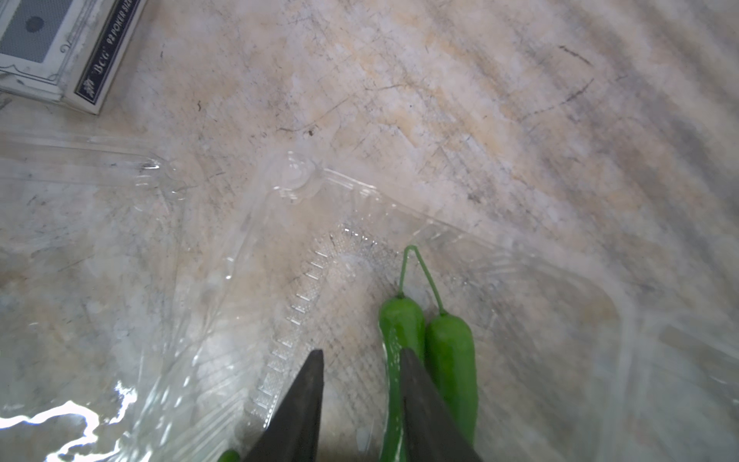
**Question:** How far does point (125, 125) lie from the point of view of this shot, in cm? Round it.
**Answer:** 15 cm

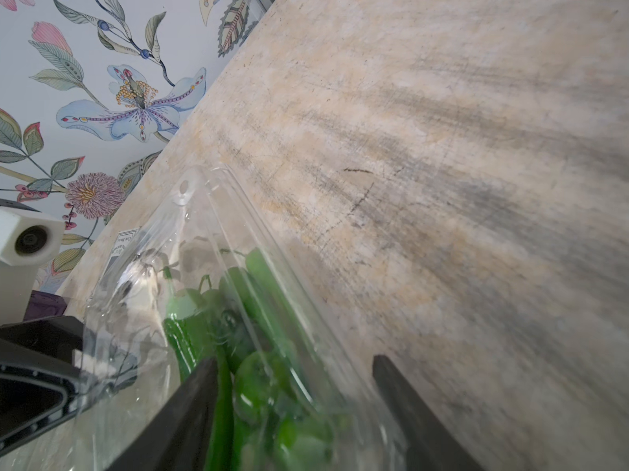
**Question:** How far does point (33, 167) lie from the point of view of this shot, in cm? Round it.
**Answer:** 39 cm

